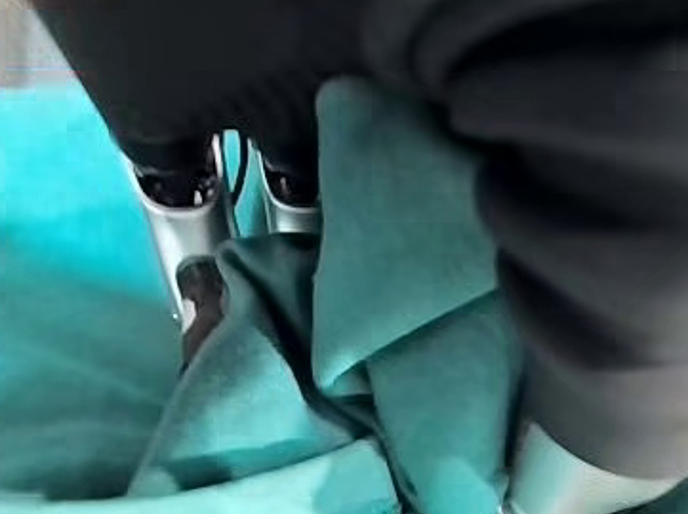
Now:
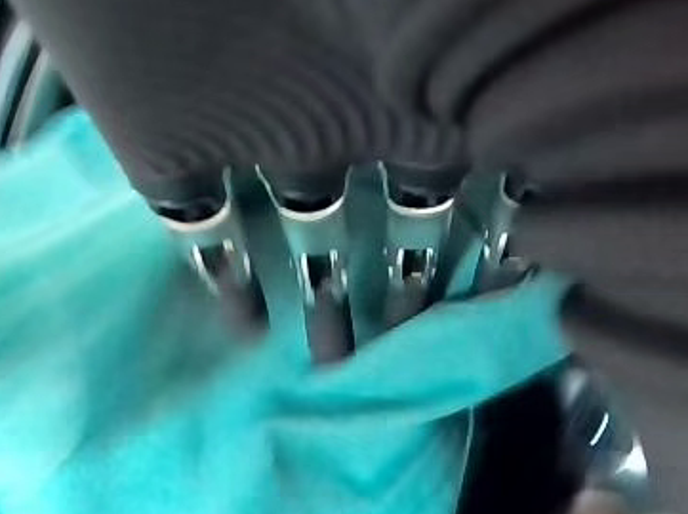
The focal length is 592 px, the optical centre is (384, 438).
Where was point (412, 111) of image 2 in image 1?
on the gripper
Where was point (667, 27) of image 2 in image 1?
on the gripper
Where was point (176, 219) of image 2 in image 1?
on the gripper
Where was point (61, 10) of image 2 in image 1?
on the gripper
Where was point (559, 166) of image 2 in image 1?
on the gripper
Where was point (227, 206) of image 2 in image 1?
on the gripper
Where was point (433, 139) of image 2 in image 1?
on the gripper
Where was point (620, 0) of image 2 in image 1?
on the gripper
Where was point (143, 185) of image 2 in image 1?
on the gripper
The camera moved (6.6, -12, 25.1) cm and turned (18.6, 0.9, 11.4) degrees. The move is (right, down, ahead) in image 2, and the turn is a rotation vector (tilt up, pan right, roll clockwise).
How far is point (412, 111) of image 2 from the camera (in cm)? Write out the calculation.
Match in image 1: it moves with the camera, so can't triangulate
Depth ≈ 5.6 cm
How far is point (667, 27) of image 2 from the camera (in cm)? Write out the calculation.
Match in image 1: it moves with the camera, so can't triangulate
Depth ≈ 3.8 cm
